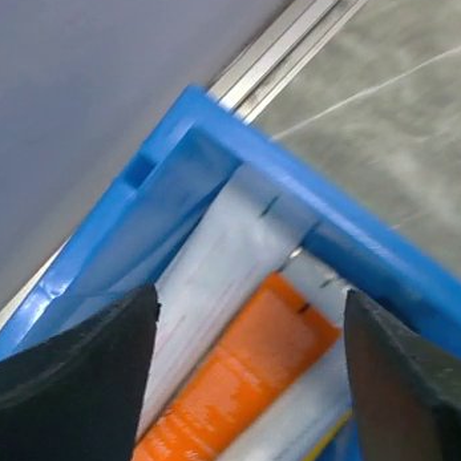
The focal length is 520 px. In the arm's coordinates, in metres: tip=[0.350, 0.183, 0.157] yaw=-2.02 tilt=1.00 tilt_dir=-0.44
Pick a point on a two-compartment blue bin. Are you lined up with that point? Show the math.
Two-compartment blue bin: pixel (149, 209)
Spot straight below the gripper: (261, 300)
Error right in the image ≈ -0.042 m
Error up in the image ≈ 0.035 m
Image right, in the arm's axes = (cos(yaw), sin(yaw)) = (cos(-2.02), sin(-2.02)) = (-0.434, -0.901)
Image up, in the arm's axes = (-sin(yaw), cos(yaw)) = (0.901, -0.434)
Move = error right * image right + error up * image up = -0.042 * (-0.434, -0.901) + 0.035 * (0.901, -0.434) = (0.050, 0.023) m
Target = tip + move = (0.350, 0.183) + (0.050, 0.023) = (0.400, 0.206) m
Distance to move = sqrt(0.050^2 + 0.023^2) = 0.055 m
Lined up (within 0.02 m)? 0.055 >= 0.02, so no
